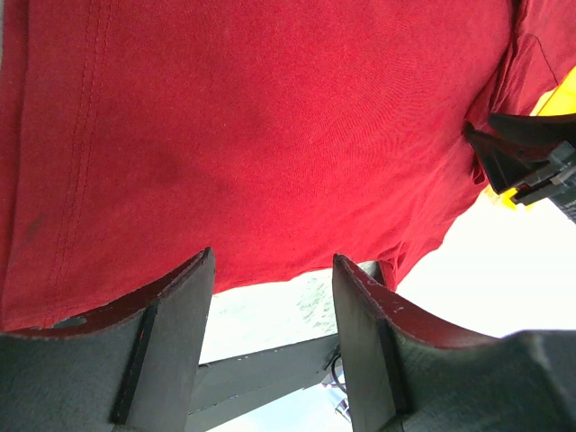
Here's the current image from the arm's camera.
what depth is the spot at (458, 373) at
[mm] 47
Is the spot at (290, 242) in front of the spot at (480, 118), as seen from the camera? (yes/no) yes
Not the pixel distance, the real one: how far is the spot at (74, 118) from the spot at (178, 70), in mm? 47
